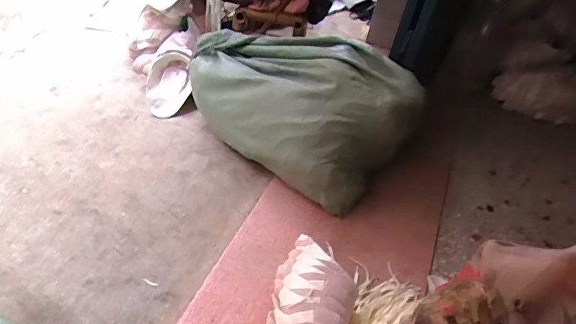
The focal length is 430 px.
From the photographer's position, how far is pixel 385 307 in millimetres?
1007

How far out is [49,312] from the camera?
936mm

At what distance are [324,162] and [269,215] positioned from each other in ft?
0.705

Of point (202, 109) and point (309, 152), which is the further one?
point (202, 109)

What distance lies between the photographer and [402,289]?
1.070 m

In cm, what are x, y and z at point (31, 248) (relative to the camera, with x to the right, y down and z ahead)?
(-64.6, 21.9, 107.4)

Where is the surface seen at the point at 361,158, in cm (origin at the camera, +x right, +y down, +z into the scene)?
(20.7, -0.9, 120.2)

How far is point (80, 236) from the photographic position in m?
1.107

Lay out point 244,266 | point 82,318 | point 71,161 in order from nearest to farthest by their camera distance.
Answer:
point 82,318 → point 244,266 → point 71,161

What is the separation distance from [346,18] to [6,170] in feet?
6.226

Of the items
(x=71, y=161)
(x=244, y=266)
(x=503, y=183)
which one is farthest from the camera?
(x=503, y=183)

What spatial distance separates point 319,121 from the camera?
1128 mm

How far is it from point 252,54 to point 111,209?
63.7 cm

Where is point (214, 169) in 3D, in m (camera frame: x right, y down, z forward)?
(-0.235, 0.023, 1.352)

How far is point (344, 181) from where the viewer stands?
1166 mm

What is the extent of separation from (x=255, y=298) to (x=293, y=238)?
20.7cm

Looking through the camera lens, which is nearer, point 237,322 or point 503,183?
point 237,322

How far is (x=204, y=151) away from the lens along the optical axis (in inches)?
55.34

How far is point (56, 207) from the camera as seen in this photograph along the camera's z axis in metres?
1.178

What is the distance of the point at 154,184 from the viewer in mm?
1280

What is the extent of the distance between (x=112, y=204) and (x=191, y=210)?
0.221 meters

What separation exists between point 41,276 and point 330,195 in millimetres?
752

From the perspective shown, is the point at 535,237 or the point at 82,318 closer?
the point at 82,318
